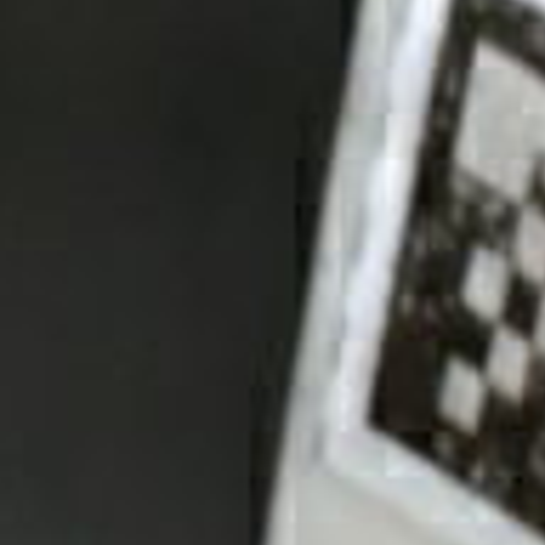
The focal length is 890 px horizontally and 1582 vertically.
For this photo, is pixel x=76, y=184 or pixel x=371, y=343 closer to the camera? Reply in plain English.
Pixel x=371, y=343 is closer to the camera.
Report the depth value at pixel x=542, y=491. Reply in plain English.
Its depth is about 6.2cm.
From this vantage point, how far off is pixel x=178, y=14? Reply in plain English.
Estimated at 12.1cm.
